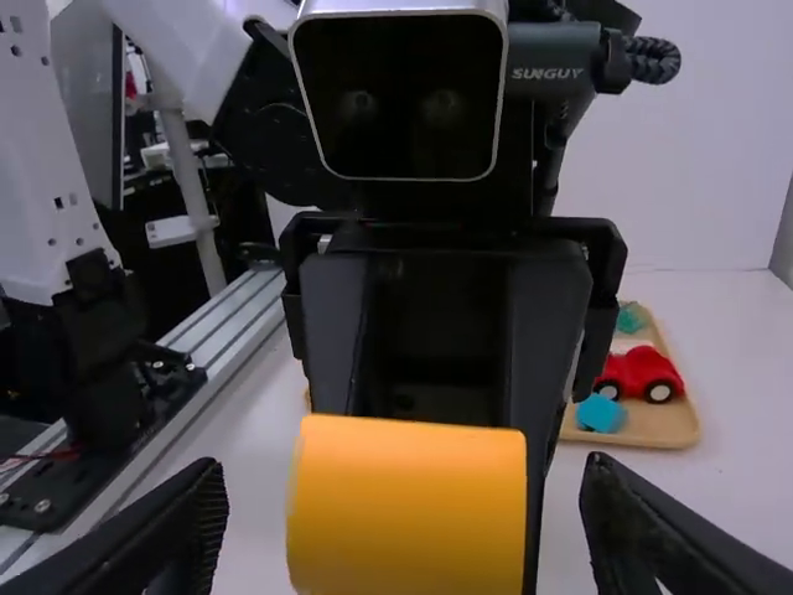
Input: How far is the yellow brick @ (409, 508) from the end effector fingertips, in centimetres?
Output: Approximately 3.4 centimetres.
